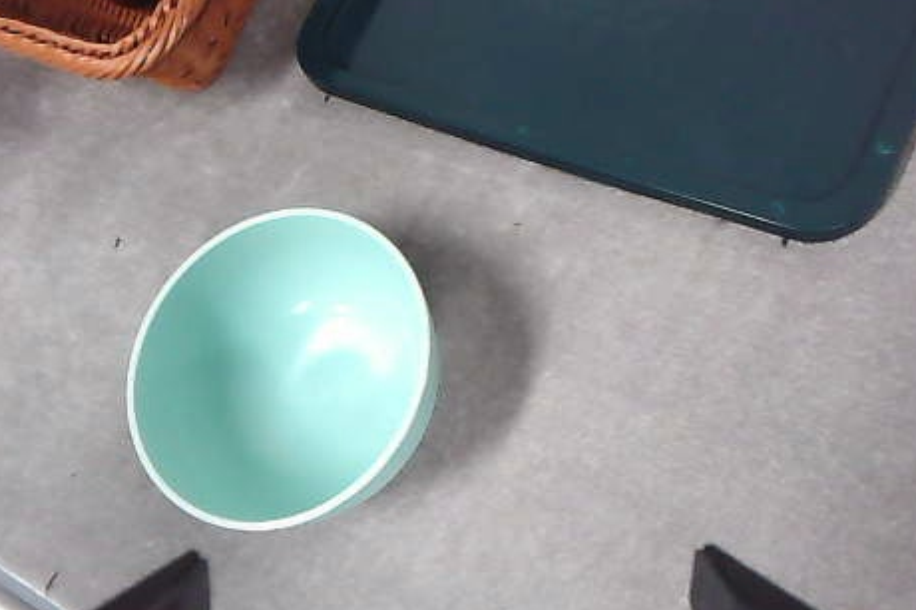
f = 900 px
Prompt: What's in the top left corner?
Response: It is part of an orange-brown woven basket.

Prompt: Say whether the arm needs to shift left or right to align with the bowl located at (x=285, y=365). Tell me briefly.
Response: Confirmed: left.

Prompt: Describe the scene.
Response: A mint-green bowl with a white rim sits empty on a mottled grey surface. A dark blue-green tray and an orange-brown woven basket are partly visible along the top edge. Two dark gripper tips show at the bottom of the picture.

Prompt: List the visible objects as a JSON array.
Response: ["mint-green bowl", "dark tray", "woven basket", "gripper fingers"]

